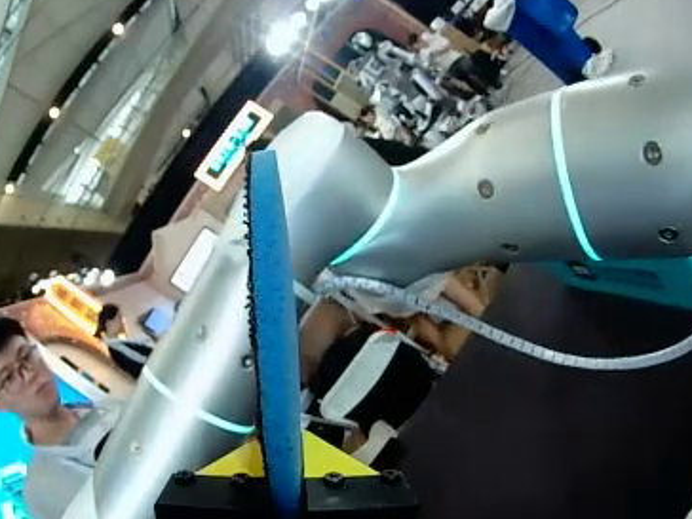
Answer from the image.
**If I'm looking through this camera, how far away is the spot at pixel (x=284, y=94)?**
I'd estimate 670.1 centimeters.

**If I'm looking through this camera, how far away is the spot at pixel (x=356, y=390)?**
I'd estimate 147.8 centimeters.

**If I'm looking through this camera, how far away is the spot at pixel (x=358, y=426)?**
I'd estimate 157.2 centimeters.

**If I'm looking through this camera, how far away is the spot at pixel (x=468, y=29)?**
I'd estimate 520.8 centimeters.

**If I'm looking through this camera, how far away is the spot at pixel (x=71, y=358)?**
I'd estimate 366.5 centimeters.

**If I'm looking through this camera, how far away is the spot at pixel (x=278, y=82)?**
I'd estimate 663.6 centimeters.

